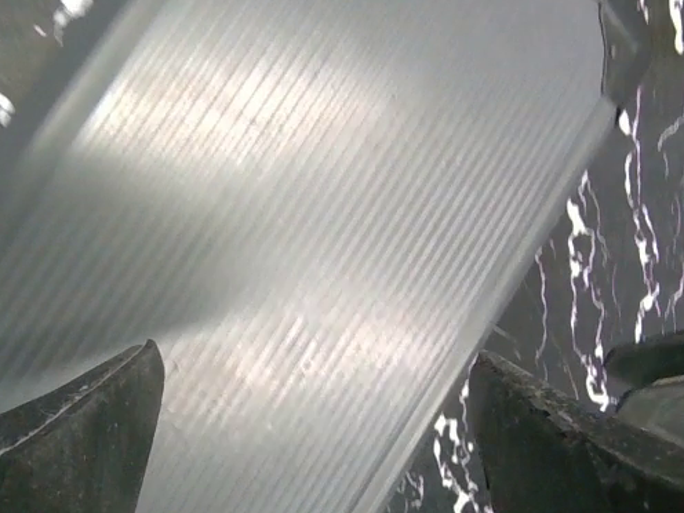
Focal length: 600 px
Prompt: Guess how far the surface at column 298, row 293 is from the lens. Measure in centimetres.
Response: ~22.6 centimetres

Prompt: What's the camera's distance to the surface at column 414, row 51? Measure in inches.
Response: ~9.2 inches

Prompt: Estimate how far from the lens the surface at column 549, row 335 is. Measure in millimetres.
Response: ~416 millimetres

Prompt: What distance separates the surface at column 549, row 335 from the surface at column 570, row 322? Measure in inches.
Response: ~0.8 inches

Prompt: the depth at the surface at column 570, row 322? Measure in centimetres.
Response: ~42.3 centimetres

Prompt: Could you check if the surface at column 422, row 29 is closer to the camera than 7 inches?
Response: No

